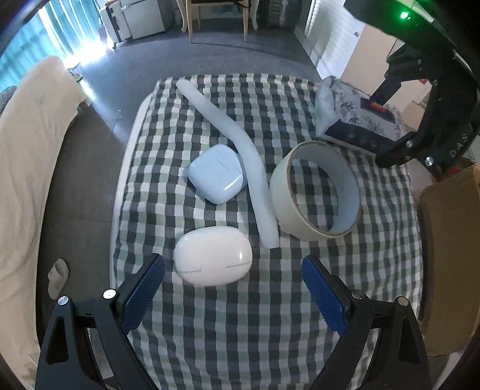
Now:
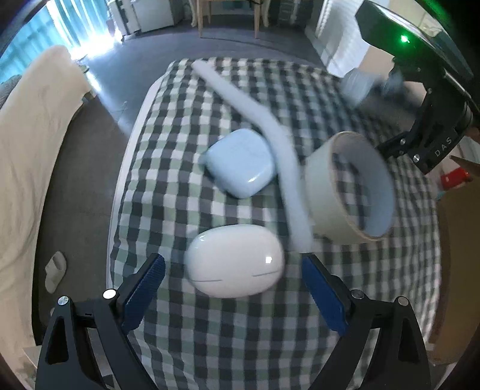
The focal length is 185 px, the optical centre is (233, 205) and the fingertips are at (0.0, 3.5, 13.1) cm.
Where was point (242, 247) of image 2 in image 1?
[217, 244]
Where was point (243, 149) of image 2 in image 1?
[219, 162]
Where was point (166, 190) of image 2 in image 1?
[157, 200]
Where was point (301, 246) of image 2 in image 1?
[269, 243]
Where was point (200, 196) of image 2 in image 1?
[184, 204]
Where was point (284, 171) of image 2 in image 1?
[252, 179]
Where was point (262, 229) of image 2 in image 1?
[235, 229]
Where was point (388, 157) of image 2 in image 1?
[361, 159]
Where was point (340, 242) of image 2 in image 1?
[306, 239]
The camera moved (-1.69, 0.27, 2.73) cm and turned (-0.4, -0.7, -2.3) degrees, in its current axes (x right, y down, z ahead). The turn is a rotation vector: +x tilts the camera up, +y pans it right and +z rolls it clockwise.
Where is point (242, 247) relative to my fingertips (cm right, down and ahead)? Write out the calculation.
Same point in image 1: (217, 244)
Lens distortion: small
Without the rotation = (217, 244) rotated by (0.4, 0.7, 2.3) degrees = (218, 242)
Parallax in x = 218 - 242 = -24 px
Pixels from centre = 218 - 233 = -15 px
Depth = (focal length × move right - pixels from centre × move ahead) / parallax = (185 × (-1.69) - (-15) × 2.73) / (-24) = (-312.65 - (-40.95)) / (-24) = -271.7 / (-24) = 11.3 cm
Right of the camera = (x - centre x) × depth / focal length = (242 - 233) × 11.3 / 185 = 0.5 cm
Down from the camera = (y - centre y) × depth / focal length = (247 - 205) × 11.3 / 185 = 2.6 cm
Offset = (right, down, depth) - fingertips = (0.5, 2.6, 11.3) - (0.0, 3.5, 13.1) = (0.5, -0.9, -1.8) cm
Between the fingers? maybe
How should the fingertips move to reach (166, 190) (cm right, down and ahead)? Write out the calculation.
Same point in image 1: (157, 200)
Lens distortion: small
Without the rotation = (157, 200) rotated by (0.4, 0.7, 2.3) degrees = (160, 196)
Parallax in x = 160 - 166 = -6 px, too small to triangulate
Depth by eye ≈ 13.4 cm
Right of the camera ≈ -5.1 cm
Down from the camera ≈ -1.1 cm
Offset = (right, down, depth) - fingertips = (-5.1, -1.1, 13.4) - (0.0, 3.5, 13.1) = (-5.1, -4.6, 0.3) cm
Between the fingers? no
